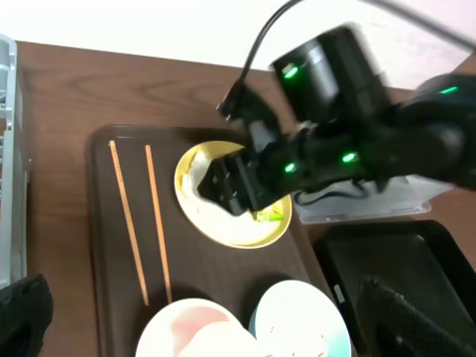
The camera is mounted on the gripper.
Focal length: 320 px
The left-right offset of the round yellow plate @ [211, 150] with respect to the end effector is 0.016 m to the right.
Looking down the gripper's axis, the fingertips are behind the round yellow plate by 0.405 m.
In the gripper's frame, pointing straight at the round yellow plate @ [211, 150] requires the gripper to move down.
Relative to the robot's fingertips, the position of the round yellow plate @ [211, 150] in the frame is higher.
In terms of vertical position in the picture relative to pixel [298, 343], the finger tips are further up.
